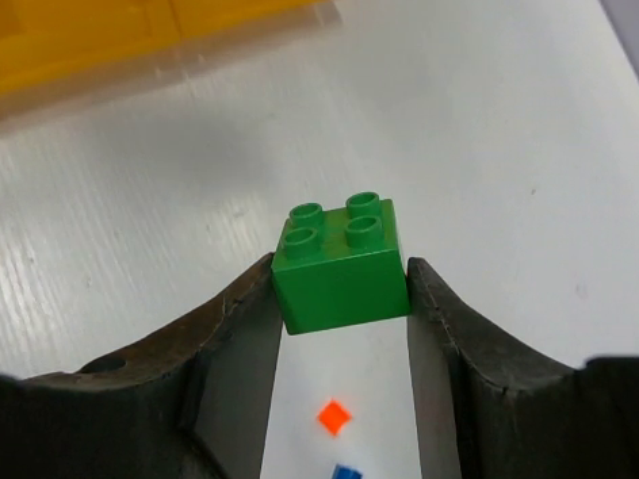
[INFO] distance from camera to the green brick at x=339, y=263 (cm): 13
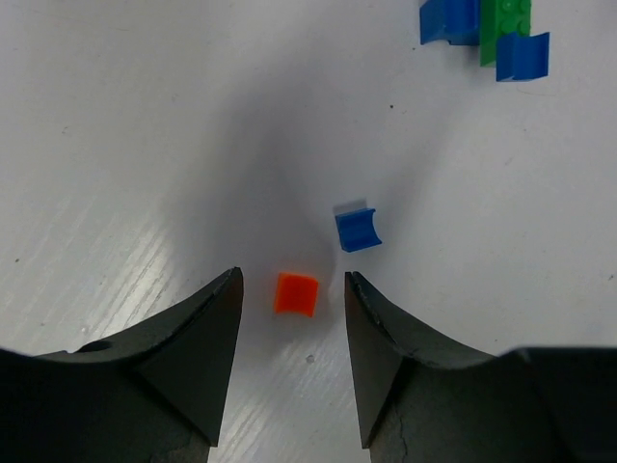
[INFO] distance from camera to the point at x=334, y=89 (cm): 16
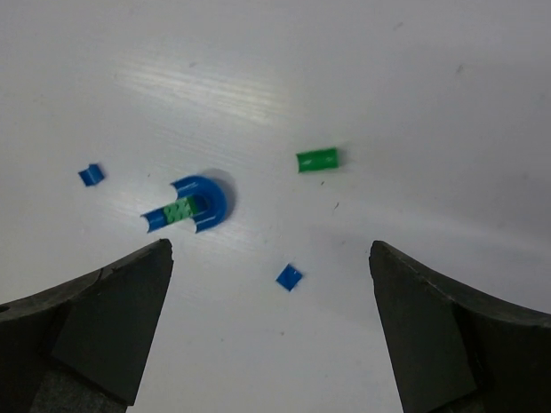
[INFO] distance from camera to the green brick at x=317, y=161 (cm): 27
